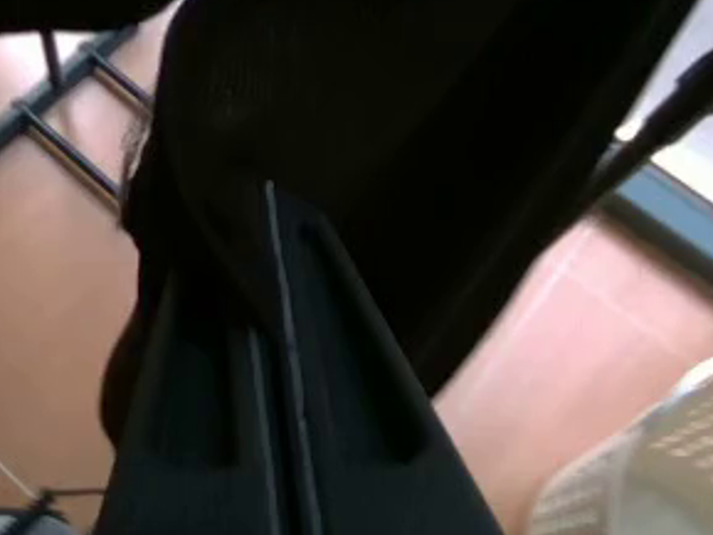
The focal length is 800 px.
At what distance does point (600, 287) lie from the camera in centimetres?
141.9

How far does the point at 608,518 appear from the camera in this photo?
958 mm

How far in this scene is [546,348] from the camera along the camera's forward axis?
4.477 feet

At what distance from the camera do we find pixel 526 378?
1.34 meters

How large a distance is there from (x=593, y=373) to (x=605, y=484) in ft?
1.35

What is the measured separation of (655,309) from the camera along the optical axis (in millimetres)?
1438

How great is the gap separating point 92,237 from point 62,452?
345mm

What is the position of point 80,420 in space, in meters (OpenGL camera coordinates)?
(-0.421, -0.237, -1.178)

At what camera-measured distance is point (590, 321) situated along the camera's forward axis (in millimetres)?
1397

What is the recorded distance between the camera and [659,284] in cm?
145.4

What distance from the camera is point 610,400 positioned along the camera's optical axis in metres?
1.37

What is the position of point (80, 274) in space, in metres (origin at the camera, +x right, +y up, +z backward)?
(-0.443, -0.013, -1.236)

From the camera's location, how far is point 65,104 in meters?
1.31

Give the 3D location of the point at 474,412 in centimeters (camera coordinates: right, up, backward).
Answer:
(17.5, -22.5, -130.0)

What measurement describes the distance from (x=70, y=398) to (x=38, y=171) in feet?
1.27

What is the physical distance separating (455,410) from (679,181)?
57.3 cm
